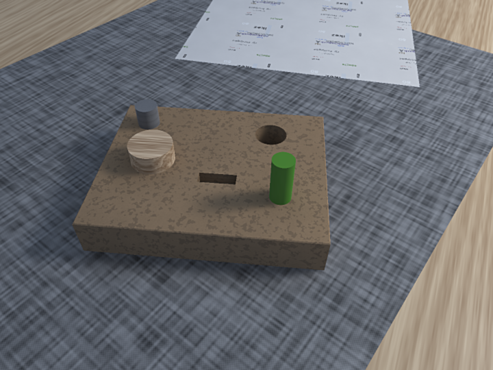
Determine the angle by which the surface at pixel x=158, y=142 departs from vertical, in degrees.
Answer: 90
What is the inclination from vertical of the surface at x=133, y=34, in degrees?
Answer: 90
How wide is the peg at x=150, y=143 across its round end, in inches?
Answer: 1
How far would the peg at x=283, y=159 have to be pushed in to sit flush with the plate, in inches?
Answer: 1
